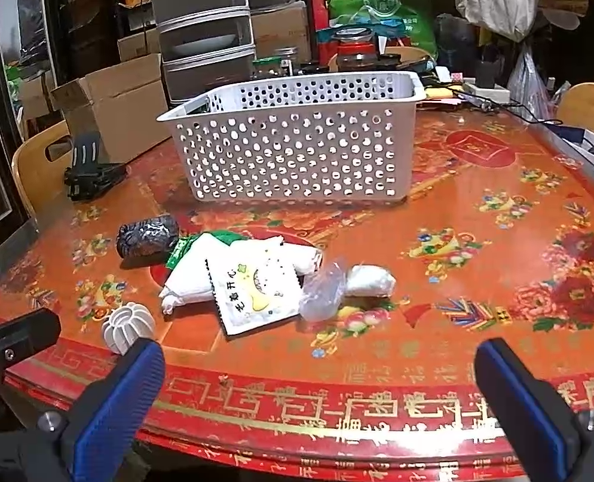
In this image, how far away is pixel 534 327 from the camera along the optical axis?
0.230 m

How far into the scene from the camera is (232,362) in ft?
0.833

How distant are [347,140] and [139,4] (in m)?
1.310

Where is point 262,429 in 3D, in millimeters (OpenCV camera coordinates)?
(-23, 117, 206)

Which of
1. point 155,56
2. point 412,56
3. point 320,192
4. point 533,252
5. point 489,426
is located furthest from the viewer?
point 412,56

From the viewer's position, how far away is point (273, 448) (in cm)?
19.4

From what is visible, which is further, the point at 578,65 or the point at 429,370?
the point at 578,65

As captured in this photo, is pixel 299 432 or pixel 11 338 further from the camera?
pixel 299 432

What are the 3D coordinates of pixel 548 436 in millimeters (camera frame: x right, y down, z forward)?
(55, 45, 59)

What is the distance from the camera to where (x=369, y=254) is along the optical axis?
0.336 metres

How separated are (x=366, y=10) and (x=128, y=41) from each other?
89.5 centimetres

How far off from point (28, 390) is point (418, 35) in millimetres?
1397

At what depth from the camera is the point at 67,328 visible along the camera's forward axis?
0.300 m

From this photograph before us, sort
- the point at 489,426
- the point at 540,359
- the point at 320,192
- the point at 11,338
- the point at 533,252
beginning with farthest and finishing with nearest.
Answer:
the point at 320,192, the point at 533,252, the point at 540,359, the point at 489,426, the point at 11,338

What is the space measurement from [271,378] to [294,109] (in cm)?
24.9

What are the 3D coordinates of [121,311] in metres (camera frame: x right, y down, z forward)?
(-0.139, 0.056, 0.263)

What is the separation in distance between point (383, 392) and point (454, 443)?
2.28 inches

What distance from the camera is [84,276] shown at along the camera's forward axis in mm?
369

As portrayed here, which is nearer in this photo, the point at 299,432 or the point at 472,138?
the point at 299,432

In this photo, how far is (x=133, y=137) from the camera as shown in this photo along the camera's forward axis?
68.1 centimetres

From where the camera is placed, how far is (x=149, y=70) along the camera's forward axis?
0.683 metres

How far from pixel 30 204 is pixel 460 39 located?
1.432 meters

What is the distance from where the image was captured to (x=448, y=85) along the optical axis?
0.755m
